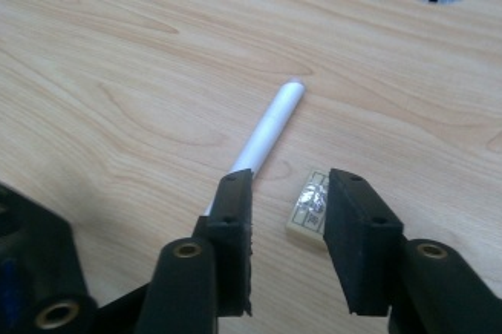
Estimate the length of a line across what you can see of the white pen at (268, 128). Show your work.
Physical span: about 1.4 cm
Edges: (258, 122), (280, 136)
Apparent span = sqrt((280 - 258)^2 + (136 - 122)^2) = 26 px
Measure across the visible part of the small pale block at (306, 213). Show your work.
Physical span: about 2.9 cm
Edges: (305, 235), (309, 175)
Apparent span = sqrt((309 - 305)^2 + (235 - 175)^2) = 60 px
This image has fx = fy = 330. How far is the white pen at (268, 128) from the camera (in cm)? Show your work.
Depth = focal length * physical span / apparent span = 330 * 1.4 / 26 = 17.8 cm
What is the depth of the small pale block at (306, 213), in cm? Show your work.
Depth = focal length * physical span / apparent span = 330 * 2.9 / 60 = 15.9 cm
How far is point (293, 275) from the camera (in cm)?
15.4
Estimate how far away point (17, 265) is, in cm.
11.7
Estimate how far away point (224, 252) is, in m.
0.078
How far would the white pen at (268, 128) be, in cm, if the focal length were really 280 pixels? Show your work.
Depth = focal length * physical span / apparent span = 280 * 1.4 / 26 = 15.1 cm
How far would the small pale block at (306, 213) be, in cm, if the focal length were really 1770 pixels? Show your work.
Depth = focal length * physical span / apparent span = 1770 * 2.9 / 60 = 85.5 cm
